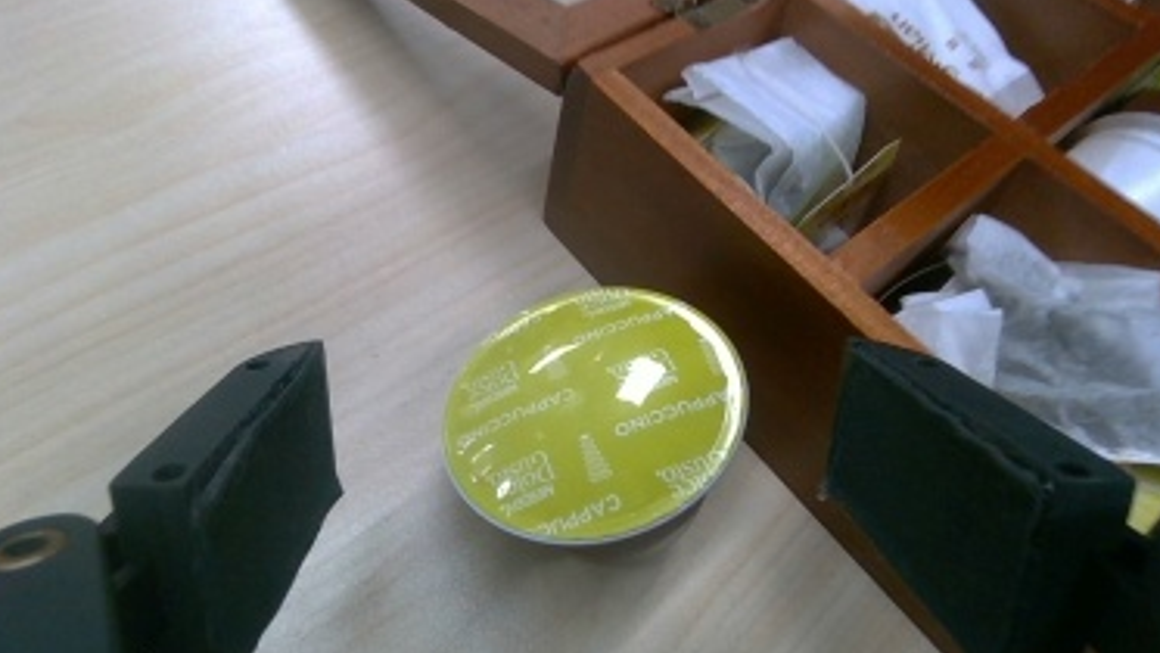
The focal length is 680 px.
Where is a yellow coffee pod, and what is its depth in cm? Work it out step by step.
Position in the image: (595, 402)
Edges: (446, 416), (744, 416)
Span in the image = 744 - 446 = 298 px
Real span: about 5.0 cm
Distance = focal length * real span / span in the image = 680 * 5.0 / 298 = 11.4 cm
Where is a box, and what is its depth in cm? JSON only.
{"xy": [660, 219], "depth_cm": 13.8}
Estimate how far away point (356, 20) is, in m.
0.212
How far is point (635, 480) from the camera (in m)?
0.105
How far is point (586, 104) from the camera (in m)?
0.138
